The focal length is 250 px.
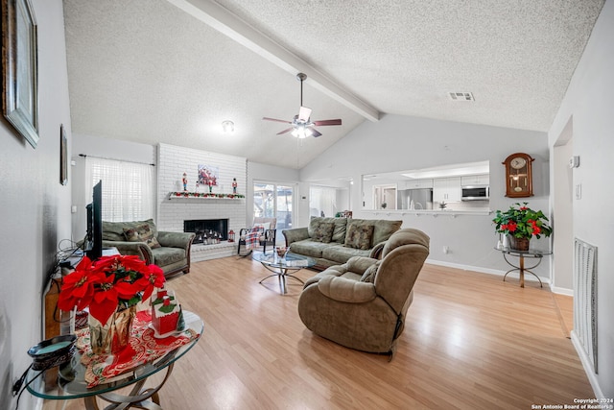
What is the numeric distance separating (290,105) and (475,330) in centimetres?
438

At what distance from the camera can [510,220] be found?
3.61m

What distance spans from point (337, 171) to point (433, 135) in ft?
8.07

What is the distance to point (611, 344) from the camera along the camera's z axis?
1.35m

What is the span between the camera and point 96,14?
2.59 metres

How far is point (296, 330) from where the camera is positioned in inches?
93.3

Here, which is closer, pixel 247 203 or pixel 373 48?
pixel 373 48

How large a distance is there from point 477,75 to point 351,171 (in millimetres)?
3804

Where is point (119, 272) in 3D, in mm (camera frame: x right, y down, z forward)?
(-762, 273, 1008)

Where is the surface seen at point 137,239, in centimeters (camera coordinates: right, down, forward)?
(-269, 55, 394)

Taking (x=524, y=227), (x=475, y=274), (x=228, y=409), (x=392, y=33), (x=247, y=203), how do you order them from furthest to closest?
(x=247, y=203) > (x=475, y=274) > (x=524, y=227) > (x=392, y=33) > (x=228, y=409)

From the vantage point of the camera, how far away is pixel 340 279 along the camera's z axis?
2088 mm

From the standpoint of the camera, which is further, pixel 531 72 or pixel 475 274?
pixel 475 274

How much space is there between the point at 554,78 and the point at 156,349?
11.9ft

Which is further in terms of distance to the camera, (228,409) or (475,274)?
(475,274)

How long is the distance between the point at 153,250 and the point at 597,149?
510 centimetres

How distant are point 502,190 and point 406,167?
169 cm

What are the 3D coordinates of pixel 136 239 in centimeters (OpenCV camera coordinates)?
(-270, 55, 393)

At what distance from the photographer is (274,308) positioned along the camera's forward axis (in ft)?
9.41

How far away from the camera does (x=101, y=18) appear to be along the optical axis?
8.63 ft

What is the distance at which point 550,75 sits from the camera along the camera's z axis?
7.36ft

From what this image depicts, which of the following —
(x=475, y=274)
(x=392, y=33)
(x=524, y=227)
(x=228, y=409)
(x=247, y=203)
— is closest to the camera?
(x=228, y=409)

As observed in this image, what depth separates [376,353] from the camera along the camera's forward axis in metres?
2.01
